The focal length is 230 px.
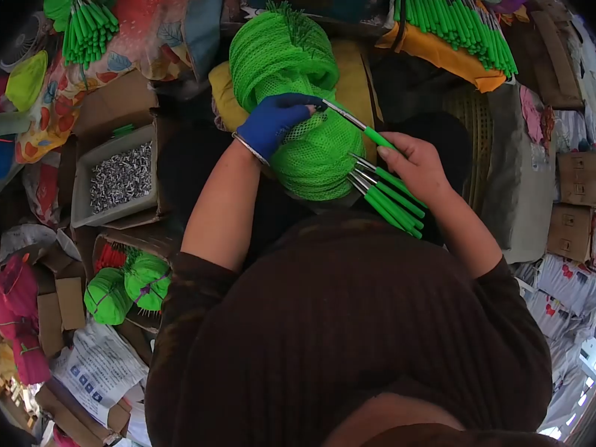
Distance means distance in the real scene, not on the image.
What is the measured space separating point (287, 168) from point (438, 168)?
0.24m

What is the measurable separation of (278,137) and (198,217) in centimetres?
14.9

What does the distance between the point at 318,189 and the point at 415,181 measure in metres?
0.20

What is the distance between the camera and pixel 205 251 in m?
0.27

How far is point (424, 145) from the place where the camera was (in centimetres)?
24.9

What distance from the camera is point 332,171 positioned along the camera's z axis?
1.279ft

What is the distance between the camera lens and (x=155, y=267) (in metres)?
0.59

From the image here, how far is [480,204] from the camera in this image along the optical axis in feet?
1.82

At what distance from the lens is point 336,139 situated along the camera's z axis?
0.34m

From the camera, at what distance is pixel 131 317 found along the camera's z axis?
27.32 inches

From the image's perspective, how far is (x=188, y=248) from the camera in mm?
278

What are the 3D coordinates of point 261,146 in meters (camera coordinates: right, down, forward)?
(-0.048, -0.099, 0.282)

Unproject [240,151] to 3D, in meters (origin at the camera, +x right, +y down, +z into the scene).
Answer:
(-0.075, -0.094, 0.284)

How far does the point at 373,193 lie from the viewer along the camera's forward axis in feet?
1.26

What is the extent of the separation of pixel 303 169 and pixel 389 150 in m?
0.16

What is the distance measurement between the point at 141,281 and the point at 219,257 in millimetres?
486

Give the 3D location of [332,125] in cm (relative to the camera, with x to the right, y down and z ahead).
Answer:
(5.2, -15.3, 33.0)
